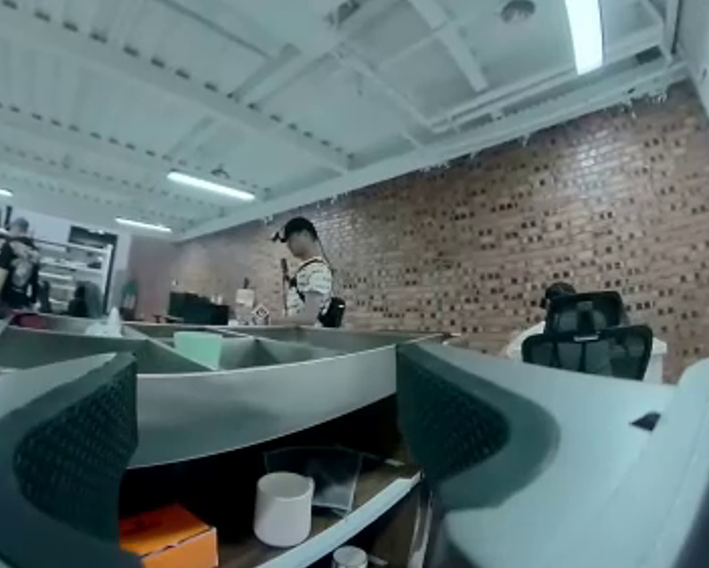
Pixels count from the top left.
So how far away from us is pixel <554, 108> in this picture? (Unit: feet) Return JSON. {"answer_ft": 7.8}
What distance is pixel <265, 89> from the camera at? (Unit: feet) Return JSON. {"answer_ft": 7.7}
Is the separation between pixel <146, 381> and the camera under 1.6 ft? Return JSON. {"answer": true}
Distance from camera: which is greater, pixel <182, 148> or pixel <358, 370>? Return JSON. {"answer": "pixel <182, 148>"}
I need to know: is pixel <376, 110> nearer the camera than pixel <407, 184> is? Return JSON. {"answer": true}
